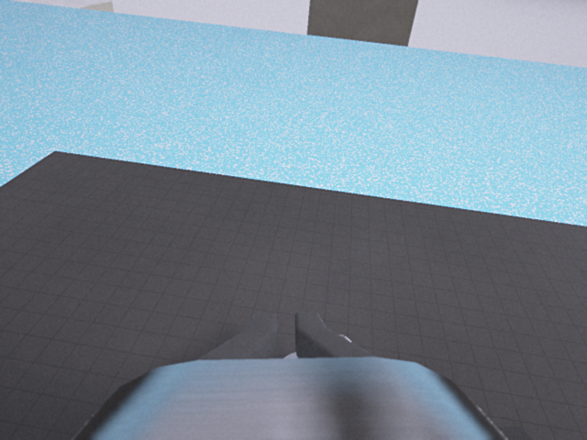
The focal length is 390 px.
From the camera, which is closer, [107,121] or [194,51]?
[107,121]

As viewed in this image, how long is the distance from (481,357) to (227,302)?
12.5 centimetres

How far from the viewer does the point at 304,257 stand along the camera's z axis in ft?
0.761

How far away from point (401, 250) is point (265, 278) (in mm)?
89

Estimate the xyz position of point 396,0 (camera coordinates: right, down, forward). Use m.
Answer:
(0.452, -0.962, 1.698)

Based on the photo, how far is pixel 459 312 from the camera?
0.676 feet

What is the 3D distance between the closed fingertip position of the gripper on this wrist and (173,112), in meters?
0.324

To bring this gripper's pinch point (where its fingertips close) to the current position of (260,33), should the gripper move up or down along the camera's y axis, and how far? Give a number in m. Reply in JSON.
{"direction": "up", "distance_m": 0.418}

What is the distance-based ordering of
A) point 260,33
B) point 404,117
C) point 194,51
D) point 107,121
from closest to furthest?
point 107,121, point 404,117, point 194,51, point 260,33

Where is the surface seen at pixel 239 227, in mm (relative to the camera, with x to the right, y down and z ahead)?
(-35, 5, 250)

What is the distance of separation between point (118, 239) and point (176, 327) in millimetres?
79

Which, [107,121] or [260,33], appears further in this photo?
[260,33]

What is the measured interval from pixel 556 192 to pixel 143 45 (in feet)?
2.002

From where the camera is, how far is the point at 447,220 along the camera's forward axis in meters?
0.277

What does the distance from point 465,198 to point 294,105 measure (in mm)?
229

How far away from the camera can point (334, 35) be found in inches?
71.38

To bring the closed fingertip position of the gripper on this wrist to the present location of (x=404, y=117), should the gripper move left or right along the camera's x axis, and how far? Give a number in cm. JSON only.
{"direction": "right", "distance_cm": 13.2}

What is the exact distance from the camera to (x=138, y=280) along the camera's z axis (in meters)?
0.206

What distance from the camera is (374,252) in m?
0.241

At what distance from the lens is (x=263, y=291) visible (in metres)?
0.207

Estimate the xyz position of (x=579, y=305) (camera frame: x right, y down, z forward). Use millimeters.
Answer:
(160, 48, 217)

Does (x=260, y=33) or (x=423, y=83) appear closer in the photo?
(x=423, y=83)

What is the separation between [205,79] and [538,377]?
0.476 m

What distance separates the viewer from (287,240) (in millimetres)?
243

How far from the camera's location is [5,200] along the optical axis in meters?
0.254

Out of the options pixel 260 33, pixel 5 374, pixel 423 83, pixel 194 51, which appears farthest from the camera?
pixel 260 33

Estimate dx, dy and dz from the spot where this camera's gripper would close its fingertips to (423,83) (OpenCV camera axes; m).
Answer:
(0.195, -0.244, 0.425)
